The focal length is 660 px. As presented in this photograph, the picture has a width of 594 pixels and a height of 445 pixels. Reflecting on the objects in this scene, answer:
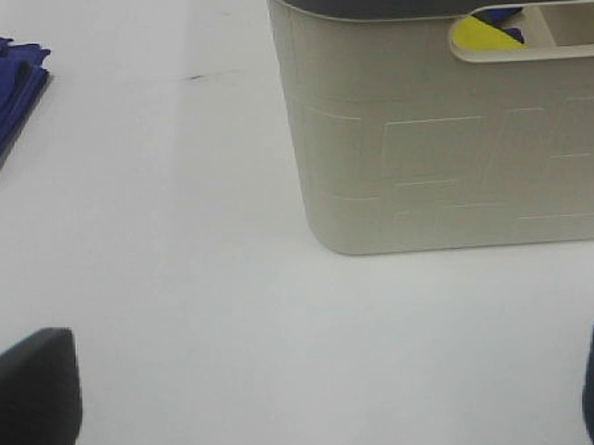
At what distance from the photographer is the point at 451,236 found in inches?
16.34

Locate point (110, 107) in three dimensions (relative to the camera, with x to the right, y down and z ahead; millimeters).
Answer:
(-147, -91, 532)

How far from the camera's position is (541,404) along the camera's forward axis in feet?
1.218

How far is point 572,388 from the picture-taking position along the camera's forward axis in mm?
376

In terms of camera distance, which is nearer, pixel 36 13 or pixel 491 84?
pixel 491 84

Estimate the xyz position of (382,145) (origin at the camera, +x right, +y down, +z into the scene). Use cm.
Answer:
(4.3, -3.9, 33.2)

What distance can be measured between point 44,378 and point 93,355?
30.9 cm

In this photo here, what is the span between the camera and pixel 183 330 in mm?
409

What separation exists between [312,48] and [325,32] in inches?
0.51

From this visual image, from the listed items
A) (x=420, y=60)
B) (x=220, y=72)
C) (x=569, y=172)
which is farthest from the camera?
(x=220, y=72)

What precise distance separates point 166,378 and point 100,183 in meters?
0.164

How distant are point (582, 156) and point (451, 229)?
0.299 feet

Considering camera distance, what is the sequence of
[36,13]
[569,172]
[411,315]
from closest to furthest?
[569,172]
[411,315]
[36,13]

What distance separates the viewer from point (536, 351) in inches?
15.37

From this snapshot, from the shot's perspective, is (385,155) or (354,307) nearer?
(385,155)

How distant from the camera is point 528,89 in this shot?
300mm

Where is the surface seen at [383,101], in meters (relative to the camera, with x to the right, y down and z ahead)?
(0.040, -0.056, 0.304)

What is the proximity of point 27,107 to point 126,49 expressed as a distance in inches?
3.92

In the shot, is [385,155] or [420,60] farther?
[385,155]

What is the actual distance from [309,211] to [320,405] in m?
0.116

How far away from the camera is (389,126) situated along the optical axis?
1.048 feet

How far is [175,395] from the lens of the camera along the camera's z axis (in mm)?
385

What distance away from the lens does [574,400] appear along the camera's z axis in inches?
14.62
